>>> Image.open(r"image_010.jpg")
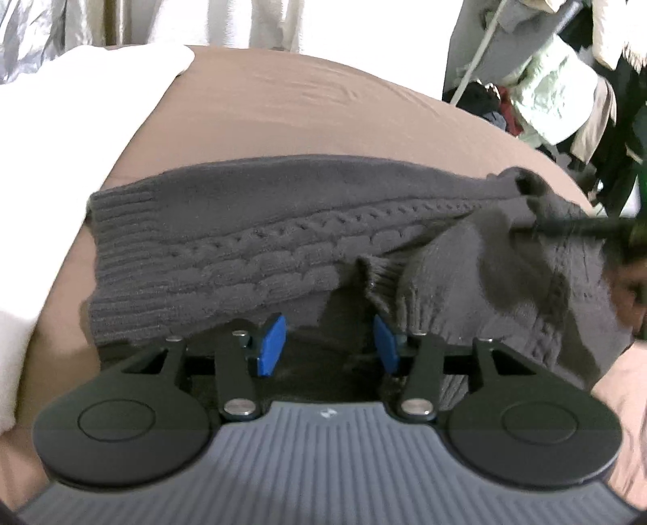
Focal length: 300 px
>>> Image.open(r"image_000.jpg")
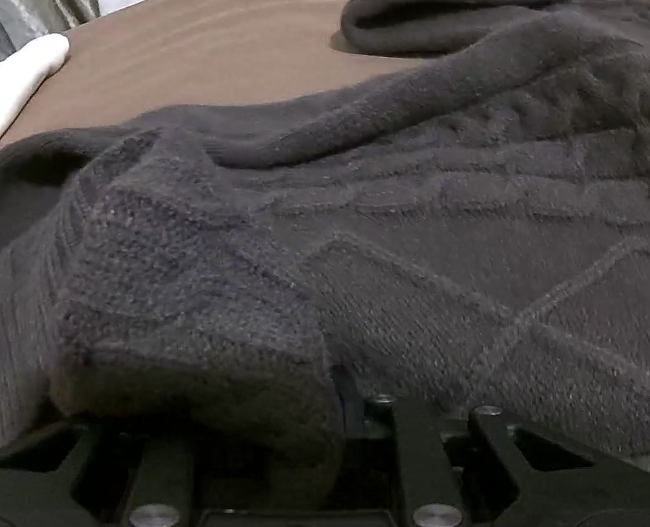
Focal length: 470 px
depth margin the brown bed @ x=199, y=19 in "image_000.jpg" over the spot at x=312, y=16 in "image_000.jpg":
67 millimetres
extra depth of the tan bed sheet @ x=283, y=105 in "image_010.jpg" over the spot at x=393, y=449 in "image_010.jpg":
296 millimetres
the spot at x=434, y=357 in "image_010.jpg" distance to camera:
86 millimetres
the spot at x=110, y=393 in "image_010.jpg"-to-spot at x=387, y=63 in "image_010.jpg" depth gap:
586 millimetres
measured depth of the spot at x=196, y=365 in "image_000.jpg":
78 millimetres
